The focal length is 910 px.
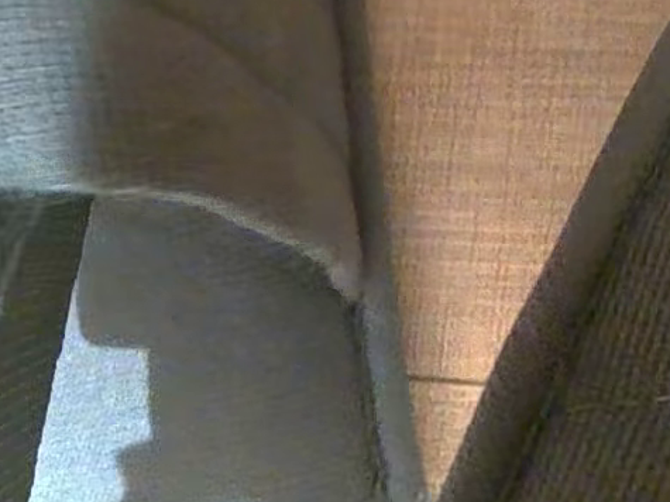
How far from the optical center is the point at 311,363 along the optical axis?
0.482ft

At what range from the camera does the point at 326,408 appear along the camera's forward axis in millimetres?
150

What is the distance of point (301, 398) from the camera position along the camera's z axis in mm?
147

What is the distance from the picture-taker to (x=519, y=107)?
0.160m

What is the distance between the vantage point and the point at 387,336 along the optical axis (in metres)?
0.161

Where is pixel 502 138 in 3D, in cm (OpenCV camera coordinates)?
(3.0, -2.0, 16.2)

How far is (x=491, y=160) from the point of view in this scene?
0.534ft

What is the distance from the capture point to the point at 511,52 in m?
0.157

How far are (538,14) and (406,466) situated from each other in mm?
82

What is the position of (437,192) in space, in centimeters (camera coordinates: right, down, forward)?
(1.9, -1.1, 16.5)

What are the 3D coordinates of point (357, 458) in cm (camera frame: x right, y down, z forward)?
(0.4, 3.4, 15.4)

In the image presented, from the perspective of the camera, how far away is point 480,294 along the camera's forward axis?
0.552 feet

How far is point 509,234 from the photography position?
0.165 m
